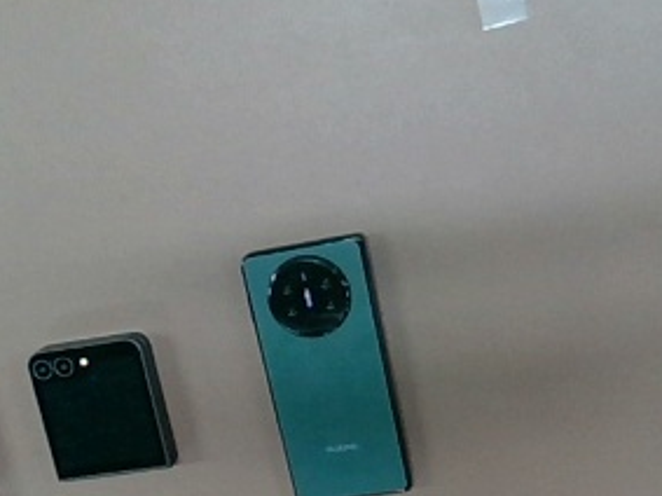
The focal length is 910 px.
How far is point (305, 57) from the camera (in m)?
0.487
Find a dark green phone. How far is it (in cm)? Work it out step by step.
Position in the image: (309, 288)
Edges: (269, 383), (386, 360)
Size in pixels = sqrt((386 - 269)^2 + (383 - 360)^2) = 119 px
Real size: about 7.0 cm
Distance from the camera = focal length * real size / size in pixels = 910 * 7.0 / 119 = 53.5 cm
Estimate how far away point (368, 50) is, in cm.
48.3
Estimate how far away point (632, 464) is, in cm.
53.4
